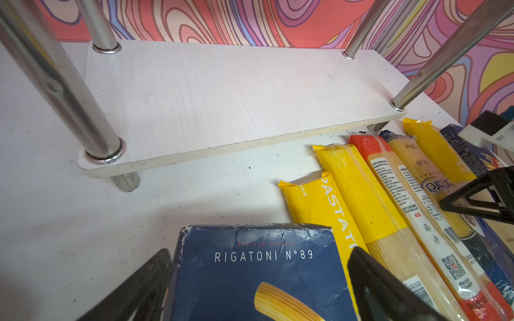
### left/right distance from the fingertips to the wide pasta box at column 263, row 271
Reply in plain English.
0.5 centimetres right to line up with the wide pasta box at column 263, row 271.

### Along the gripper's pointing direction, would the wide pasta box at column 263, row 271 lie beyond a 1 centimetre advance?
yes

